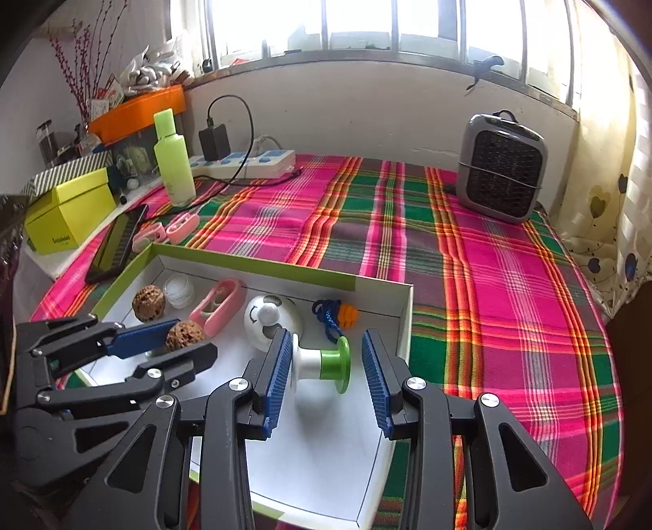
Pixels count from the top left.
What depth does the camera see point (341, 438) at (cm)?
~11.9 cm
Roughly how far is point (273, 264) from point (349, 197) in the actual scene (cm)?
~17.9 cm
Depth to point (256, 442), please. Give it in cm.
~11.8 cm
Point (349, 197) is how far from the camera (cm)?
~31.3 cm
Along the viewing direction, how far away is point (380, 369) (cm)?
~8.8 cm
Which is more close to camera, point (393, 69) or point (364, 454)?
point (364, 454)
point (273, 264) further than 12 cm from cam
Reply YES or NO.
YES
